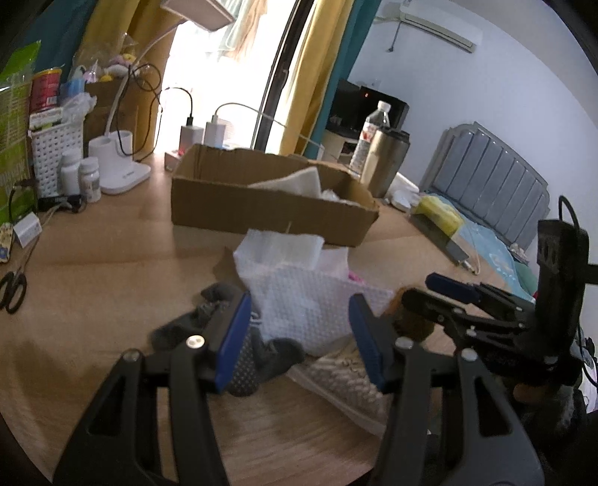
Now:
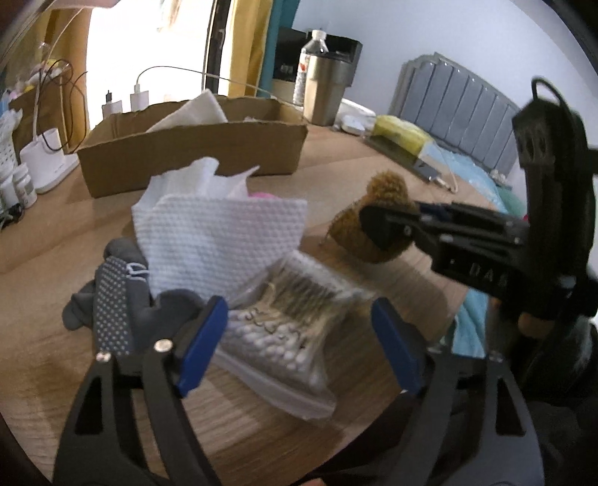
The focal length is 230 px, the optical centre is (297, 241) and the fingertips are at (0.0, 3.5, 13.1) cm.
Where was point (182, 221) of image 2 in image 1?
[296, 286]
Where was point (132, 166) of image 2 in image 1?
[225, 210]
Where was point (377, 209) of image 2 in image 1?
[420, 295]
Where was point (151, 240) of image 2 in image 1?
[267, 296]
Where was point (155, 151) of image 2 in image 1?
[255, 206]
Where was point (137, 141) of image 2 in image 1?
[240, 192]
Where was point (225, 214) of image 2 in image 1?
[333, 289]
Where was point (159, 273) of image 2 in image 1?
[271, 323]
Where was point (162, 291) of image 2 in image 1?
[272, 338]
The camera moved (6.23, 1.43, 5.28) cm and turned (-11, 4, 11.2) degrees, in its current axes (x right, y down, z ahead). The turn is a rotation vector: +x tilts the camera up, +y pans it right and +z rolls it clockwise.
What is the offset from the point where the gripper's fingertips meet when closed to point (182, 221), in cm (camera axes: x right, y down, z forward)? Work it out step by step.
Match in image 1: (296, 286)
Lens distortion: too large to triangulate
Depth ≈ 13.0 cm
Right of the camera ≈ -7.2 cm
Down from the camera ≈ -1.3 cm
From the fingertips = (right, down, depth) - fingertips = (-7.2, -1.3, 13.0) - (0.0, 3.5, 13.1) = (-7.2, -4.8, -0.1) cm
Between the fingers? no
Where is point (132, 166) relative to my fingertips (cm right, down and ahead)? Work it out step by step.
Match in image 1: (225, 210)
Lens distortion: too large to triangulate
Depth ≈ 18.2 cm
Right of the camera ≈ -17.0 cm
Down from the camera ≈ -7.7 cm
From the fingertips = (right, down, depth) - fingertips = (-17.0, -7.7, 18.2) - (0.0, 3.5, 13.1) = (-17.0, -11.2, 5.1) cm
Between the fingers? no
